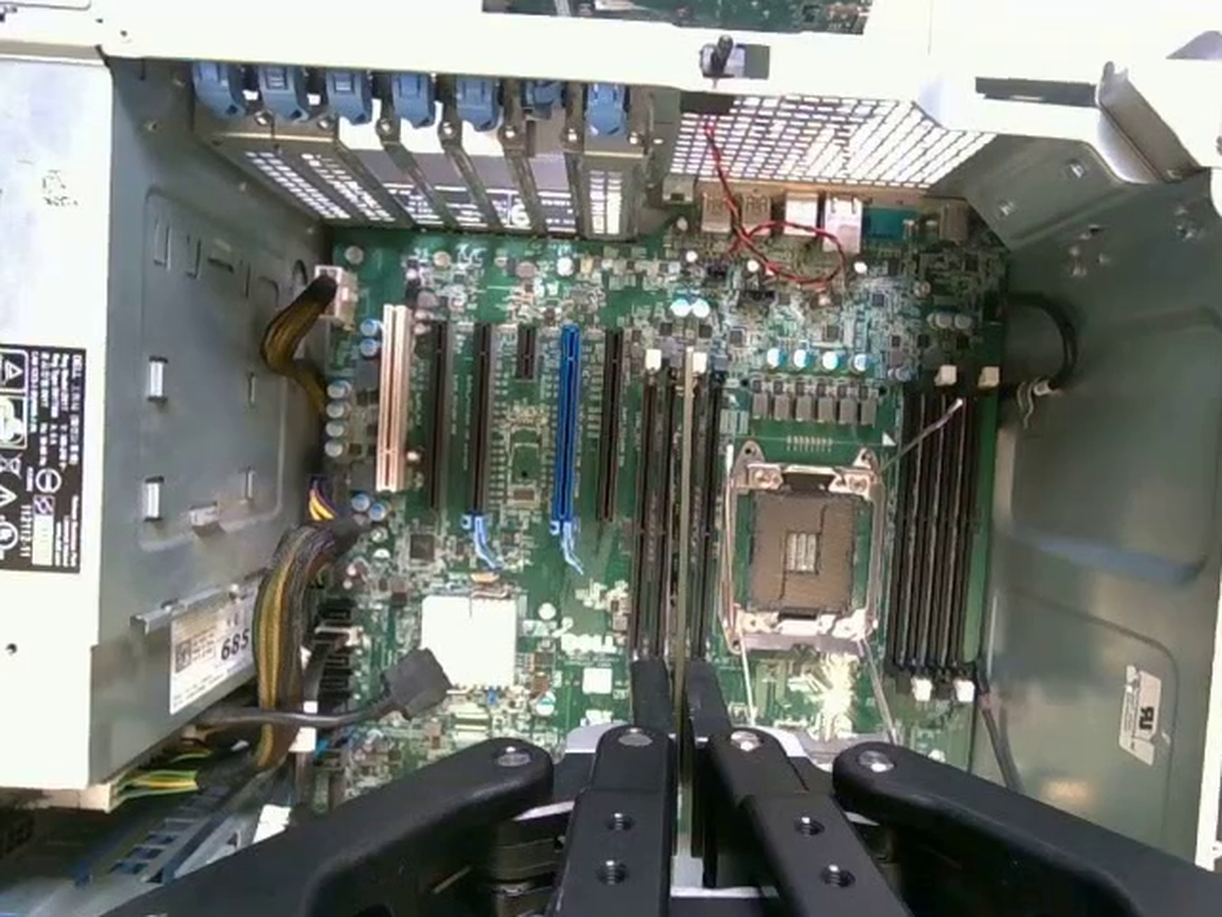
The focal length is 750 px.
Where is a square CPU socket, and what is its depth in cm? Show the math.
Location: (804, 545)
Endpoints: (800, 616), (807, 496)
Span in pixels = sqrt((807 - 800)^2 + (616 - 496)^2) = 120 px
True span ≈ 5.8 cm
Depth = focal length * true span / span in pixels = 750 * 5.8 / 120 = 36.2 cm
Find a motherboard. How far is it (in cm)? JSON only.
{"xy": [613, 453], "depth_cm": 35.2}
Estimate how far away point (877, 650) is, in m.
0.362
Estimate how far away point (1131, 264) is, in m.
0.271
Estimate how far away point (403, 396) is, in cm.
34.7
